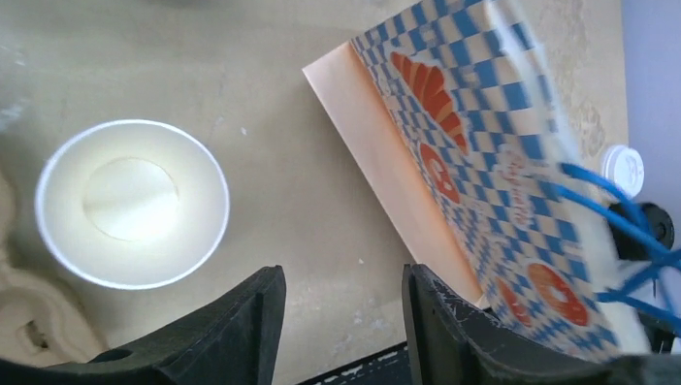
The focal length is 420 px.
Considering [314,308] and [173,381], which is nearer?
[173,381]

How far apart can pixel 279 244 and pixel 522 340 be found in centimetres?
30.6

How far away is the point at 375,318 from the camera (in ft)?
1.376

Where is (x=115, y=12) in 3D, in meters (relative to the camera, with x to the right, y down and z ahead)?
(-0.161, -0.130, 0.312)

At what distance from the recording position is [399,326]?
434 millimetres

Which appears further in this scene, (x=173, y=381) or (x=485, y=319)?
(x=485, y=319)

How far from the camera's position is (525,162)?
0.197 metres

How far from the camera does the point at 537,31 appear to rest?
536 mm

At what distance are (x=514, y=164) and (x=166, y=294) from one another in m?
0.270

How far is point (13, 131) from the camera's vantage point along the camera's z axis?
28.5 cm

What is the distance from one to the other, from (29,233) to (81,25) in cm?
14.6

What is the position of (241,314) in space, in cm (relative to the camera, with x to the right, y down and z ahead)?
(-2.3, 2.9, 9.9)

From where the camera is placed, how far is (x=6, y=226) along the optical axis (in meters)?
0.233

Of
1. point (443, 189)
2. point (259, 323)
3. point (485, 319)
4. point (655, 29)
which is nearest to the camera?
point (485, 319)

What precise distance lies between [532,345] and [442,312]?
0.023 metres

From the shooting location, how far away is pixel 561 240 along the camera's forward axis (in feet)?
0.674

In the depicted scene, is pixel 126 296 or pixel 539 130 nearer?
pixel 539 130

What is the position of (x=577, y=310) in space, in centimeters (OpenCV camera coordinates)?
(13.6, 6.8, 22.7)

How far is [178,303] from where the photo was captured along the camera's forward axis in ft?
1.091

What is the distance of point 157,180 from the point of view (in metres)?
0.318

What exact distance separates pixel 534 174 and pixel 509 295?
133 mm

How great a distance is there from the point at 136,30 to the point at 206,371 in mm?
310

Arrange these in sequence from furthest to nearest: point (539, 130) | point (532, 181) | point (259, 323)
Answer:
1. point (532, 181)
2. point (539, 130)
3. point (259, 323)
